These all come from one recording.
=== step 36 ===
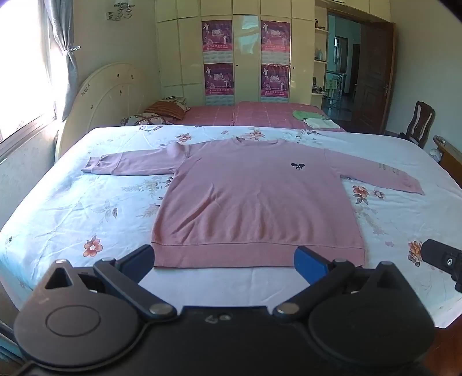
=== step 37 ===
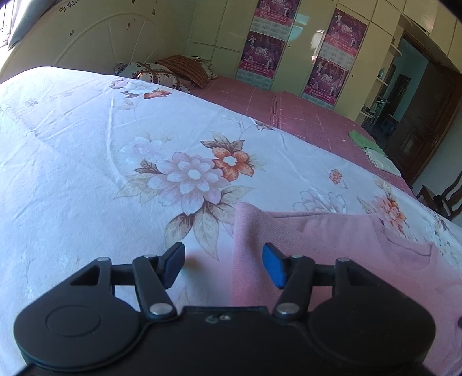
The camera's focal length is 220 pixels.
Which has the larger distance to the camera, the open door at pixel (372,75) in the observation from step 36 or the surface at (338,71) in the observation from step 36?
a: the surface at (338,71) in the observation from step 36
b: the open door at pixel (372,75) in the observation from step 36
a: the surface at (338,71) in the observation from step 36

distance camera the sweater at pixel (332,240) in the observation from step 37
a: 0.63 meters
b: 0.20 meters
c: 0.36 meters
b: 0.20 meters

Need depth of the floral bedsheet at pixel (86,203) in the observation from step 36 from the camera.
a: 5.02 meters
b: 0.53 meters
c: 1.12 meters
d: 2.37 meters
b: 0.53 meters

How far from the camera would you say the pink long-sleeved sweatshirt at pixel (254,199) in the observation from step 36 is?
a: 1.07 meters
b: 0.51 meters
b: 0.51 meters

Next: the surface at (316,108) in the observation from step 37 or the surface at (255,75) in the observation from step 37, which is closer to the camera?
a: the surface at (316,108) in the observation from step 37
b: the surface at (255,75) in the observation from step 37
a: the surface at (316,108) in the observation from step 37

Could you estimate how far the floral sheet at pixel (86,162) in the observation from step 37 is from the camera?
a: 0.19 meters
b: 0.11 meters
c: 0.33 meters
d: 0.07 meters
a: 0.19 meters

